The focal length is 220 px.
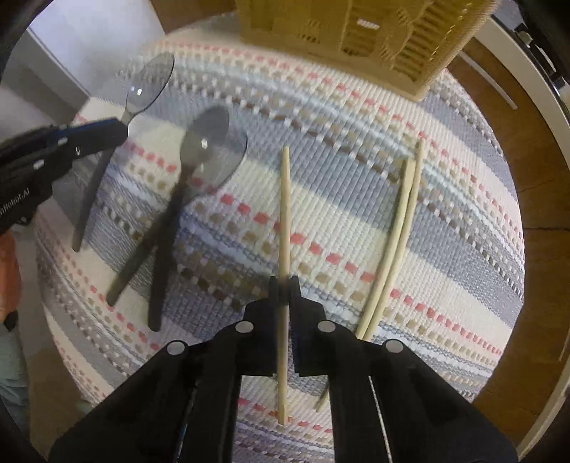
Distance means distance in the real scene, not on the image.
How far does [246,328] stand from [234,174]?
8.7 cm

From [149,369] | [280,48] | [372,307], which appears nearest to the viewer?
[149,369]

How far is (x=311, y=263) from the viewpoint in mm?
119

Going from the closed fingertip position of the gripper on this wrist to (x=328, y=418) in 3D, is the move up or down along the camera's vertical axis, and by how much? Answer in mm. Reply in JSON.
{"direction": "down", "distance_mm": 93}

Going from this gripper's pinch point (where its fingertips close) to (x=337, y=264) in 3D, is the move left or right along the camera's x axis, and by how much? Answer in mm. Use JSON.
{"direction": "right", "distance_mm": 29}

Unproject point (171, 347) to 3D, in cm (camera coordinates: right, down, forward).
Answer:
(-3.9, 4.0, 6.2)

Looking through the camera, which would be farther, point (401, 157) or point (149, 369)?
point (401, 157)

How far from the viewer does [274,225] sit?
121 mm

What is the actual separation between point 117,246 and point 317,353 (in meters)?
0.14

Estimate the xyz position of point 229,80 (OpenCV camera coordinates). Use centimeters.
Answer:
(-4.1, -11.3, 13.2)

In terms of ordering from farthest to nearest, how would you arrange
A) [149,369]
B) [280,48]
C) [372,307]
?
[280,48], [372,307], [149,369]

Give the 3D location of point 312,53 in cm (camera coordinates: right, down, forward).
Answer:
(2.4, -14.6, 13.4)

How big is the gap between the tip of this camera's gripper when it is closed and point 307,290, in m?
0.02

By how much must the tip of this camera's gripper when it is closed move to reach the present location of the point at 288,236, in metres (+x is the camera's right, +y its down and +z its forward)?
(0.001, -0.034, -0.010)

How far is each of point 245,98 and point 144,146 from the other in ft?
0.27

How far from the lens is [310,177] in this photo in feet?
0.41

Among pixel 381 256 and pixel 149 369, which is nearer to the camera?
pixel 149 369

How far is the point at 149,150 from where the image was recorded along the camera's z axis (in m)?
0.13

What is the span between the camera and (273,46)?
13.5cm

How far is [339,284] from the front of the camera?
0.386 feet

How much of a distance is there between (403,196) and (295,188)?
0.221ft

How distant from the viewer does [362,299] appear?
0.383 feet

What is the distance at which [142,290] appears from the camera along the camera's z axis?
118 mm

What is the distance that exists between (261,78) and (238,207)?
9.9 centimetres

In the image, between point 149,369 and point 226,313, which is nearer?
point 149,369

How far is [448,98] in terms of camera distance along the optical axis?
0.13m

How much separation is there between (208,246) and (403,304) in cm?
12.3
